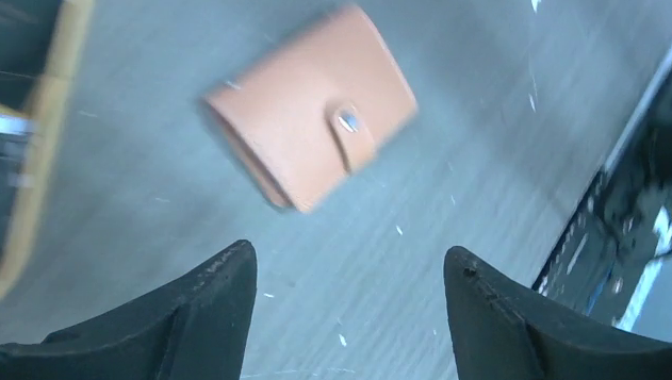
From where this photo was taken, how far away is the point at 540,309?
3.4in.
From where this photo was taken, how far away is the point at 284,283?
10.5in.
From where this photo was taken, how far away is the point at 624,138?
16.1in.
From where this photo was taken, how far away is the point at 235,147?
10.0in.
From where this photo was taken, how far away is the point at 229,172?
9.9in.
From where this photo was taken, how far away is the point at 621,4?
16.1in.
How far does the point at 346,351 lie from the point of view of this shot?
Around 11.2in.
